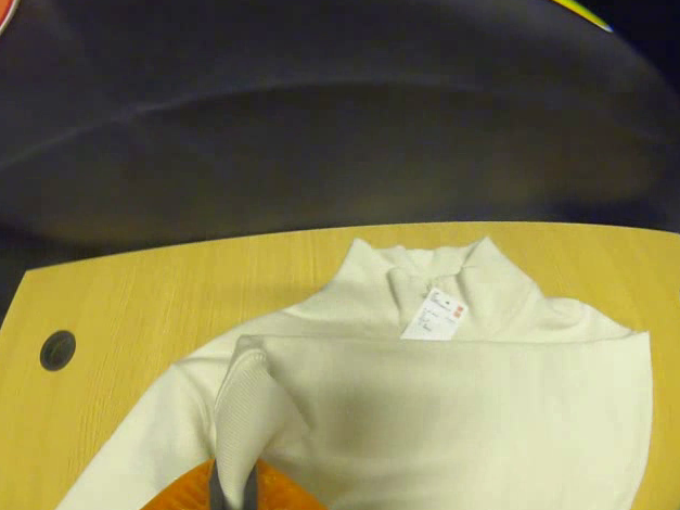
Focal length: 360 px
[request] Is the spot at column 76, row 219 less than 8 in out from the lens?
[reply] No
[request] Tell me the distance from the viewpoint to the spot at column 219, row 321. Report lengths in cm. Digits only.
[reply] 31.7
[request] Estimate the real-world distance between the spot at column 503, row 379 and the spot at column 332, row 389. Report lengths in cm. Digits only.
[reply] 14.5
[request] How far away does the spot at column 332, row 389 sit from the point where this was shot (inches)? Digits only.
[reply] 8.8
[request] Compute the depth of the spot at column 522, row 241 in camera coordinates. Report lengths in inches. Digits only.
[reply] 15.5
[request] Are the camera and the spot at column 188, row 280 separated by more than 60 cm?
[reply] No
